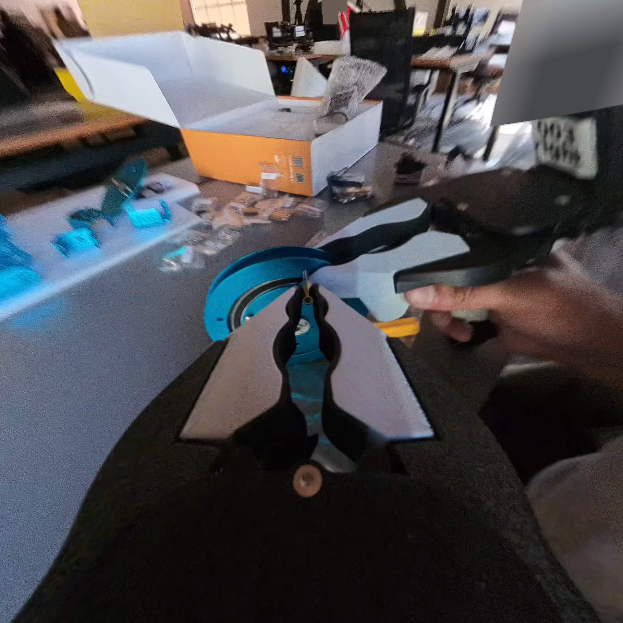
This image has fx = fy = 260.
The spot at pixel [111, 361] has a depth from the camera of 0.26 m.
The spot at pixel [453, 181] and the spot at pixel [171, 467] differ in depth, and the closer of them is the spot at pixel [171, 467].
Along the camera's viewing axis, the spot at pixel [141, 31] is 0.93 m out.
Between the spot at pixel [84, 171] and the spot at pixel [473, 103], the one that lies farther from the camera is the spot at pixel [473, 103].
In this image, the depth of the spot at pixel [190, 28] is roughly 4.31 m.
